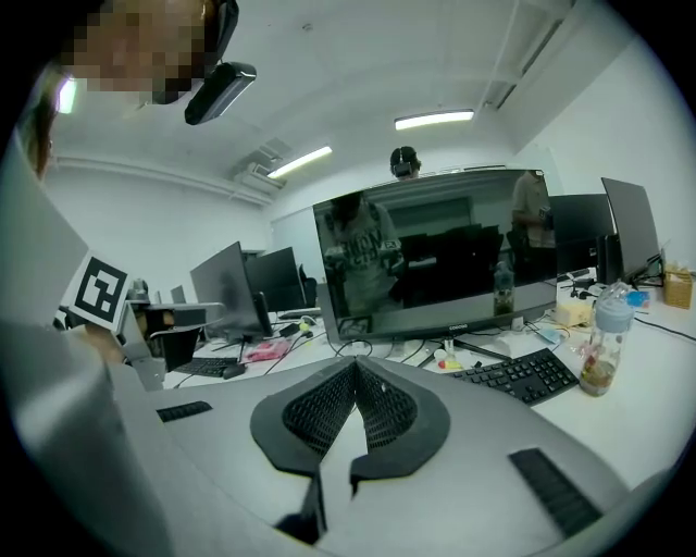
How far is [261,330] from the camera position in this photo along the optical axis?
0.551m

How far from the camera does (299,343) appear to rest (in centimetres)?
66.5

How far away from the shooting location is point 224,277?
0.572 metres

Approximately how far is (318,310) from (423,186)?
0.964 meters

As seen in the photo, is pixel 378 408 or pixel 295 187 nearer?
pixel 378 408

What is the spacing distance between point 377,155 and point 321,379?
11.624ft

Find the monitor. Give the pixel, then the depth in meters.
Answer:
[436, 255], 0.339 meters

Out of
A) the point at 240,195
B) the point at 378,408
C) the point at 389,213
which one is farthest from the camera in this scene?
the point at 240,195

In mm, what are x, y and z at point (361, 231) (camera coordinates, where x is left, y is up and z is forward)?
(-17, 106, 371)

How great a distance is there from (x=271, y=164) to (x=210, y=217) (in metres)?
1.605

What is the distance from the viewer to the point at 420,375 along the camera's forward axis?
76 mm

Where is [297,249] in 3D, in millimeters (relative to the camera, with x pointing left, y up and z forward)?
(1250, 605, 3478)

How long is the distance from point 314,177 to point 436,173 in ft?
7.851

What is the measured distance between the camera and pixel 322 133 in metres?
2.493

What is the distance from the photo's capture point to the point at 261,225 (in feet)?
11.549

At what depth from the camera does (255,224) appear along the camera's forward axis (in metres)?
3.340

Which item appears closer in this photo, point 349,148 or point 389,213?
point 389,213

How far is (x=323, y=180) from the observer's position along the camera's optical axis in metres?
3.061
